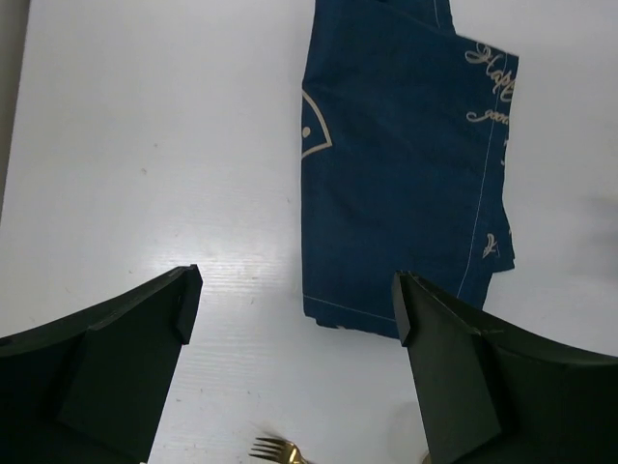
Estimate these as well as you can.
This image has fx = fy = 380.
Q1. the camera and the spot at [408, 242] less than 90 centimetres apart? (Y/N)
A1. Y

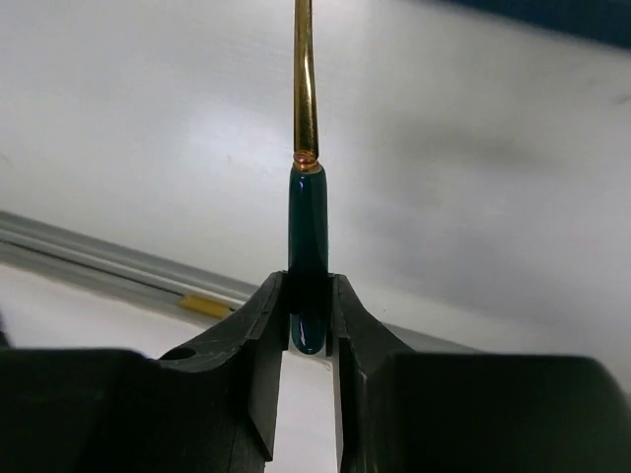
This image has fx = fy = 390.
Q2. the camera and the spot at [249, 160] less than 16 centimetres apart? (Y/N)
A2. N

